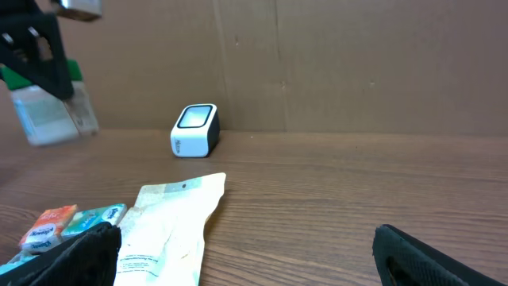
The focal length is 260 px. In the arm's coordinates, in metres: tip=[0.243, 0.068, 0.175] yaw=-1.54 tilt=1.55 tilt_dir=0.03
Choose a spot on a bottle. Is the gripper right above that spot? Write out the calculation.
Bottle: pixel (57, 120)
Going straight down, the gripper lands: below the picture
Error right in the picture ~ -0.198 m
Error up in the picture ~ 0.170 m
Picture right, in the arm's axes = (cos(yaw), sin(yaw)) = (cos(-1.54), sin(-1.54)) = (0.031, -1.000)
Picture up, in the arm's axes = (-sin(yaw), cos(yaw)) = (1.000, 0.031)
Move = error right * picture right + error up * picture up = -0.198 * (0.031, -1.000) + 0.170 * (1.000, 0.031) = (0.164, 0.203) m
New position = tip + move = (0.243, 0.068) + (0.164, 0.203) = (0.407, 0.271) m
Distance to move = sqrt(0.164**2 + 0.203**2) = 0.261 m
Lined up (within 0.02 m)? 0.261 >= 0.02, so no
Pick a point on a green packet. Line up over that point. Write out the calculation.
Green packet: pixel (109, 214)
Going straight down, the gripper lands: below the picture
Error right in the picture ~ -0.235 m
Error up in the picture ~ 0.227 m
Picture right, in the arm's axes = (cos(yaw), sin(yaw)) = (cos(-1.54), sin(-1.54)) = (0.031, -1.000)
Picture up, in the arm's axes = (-sin(yaw), cos(yaw)) = (1.000, 0.031)
Move = error right * picture right + error up * picture up = -0.235 * (0.031, -1.000) + 0.227 * (1.000, 0.031) = (0.220, 0.242) m
New position = tip + move = (0.243, 0.068) + (0.220, 0.242) = (0.463, 0.310) m
Distance to move = sqrt(0.220**2 + 0.242**2) = 0.327 m
Lined up before moving (within 0.02 m)? 0.327 >= 0.02, so no
